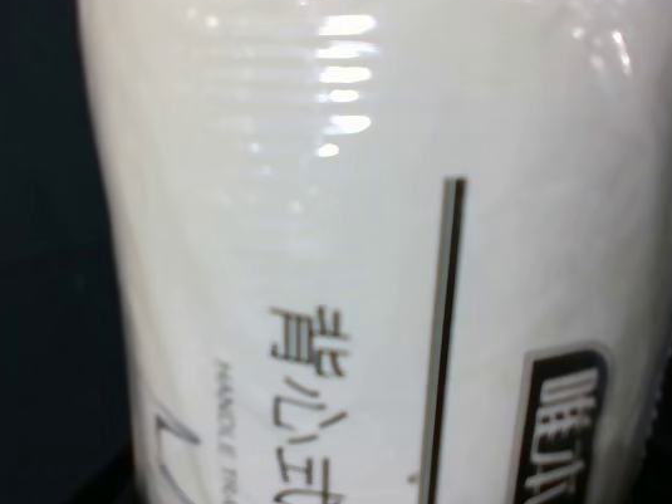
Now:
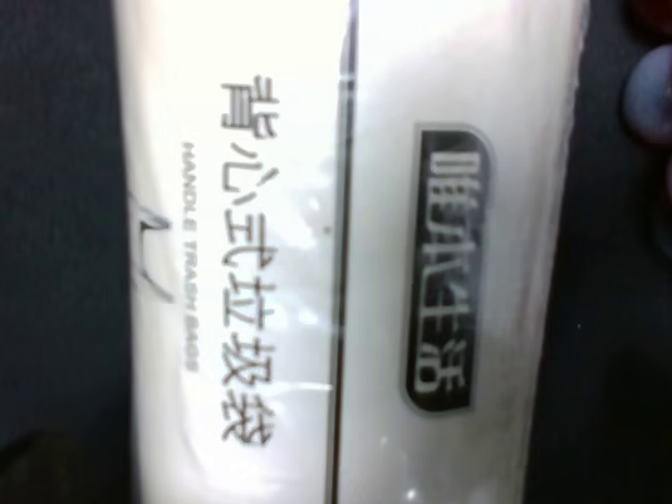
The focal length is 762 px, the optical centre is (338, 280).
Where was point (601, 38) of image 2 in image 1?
out of view
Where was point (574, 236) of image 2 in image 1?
out of view
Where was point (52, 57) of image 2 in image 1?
out of view
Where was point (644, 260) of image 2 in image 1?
out of view
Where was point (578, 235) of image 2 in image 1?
out of view
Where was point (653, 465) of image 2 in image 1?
out of view
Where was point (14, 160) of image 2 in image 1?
out of view
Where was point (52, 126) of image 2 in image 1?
out of view
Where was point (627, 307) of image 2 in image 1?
out of view
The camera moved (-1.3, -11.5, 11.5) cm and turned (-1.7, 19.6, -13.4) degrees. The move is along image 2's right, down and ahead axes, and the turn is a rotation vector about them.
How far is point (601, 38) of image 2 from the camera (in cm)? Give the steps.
Same point in image 1: out of view, so can't triangulate
Depth by eye ≈ 15.7 cm
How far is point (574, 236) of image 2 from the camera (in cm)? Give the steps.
Same point in image 1: out of view, so can't triangulate
Depth by eye ≈ 16.7 cm
